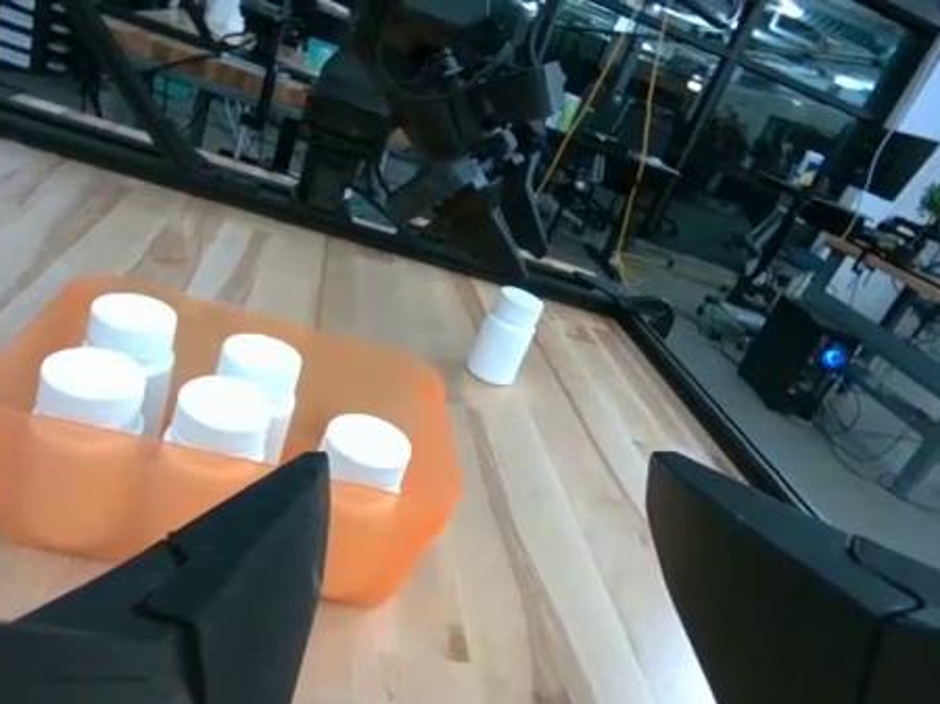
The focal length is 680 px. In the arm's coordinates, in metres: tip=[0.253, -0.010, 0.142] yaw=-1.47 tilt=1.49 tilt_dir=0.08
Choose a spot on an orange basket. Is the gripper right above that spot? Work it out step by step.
Orange basket: pixel (95, 489)
Where the gripper would land: below the image
Gap right in the image: about -0.105 m
Gap up in the image: about 0.110 m
Image right, in the arm's axes = (cos(yaw), sin(yaw)) = (cos(-1.47), sin(-1.47)) = (0.101, -0.995)
Image up, in the arm's axes = (-sin(yaw), cos(yaw)) = (0.995, 0.101)
Move = gap right * image right + gap up * image up = -0.105 * (0.101, -0.995) + 0.110 * (0.995, 0.101) = (0.099, 0.116) m
Target = tip + move = (0.253, -0.010) + (0.099, 0.116) = (0.352, 0.106) m
Length of the move = sqrt(0.099^2 + 0.116^2) = 0.153 m
Lined up (within 0.02 m)? 0.153 >= 0.02, so no
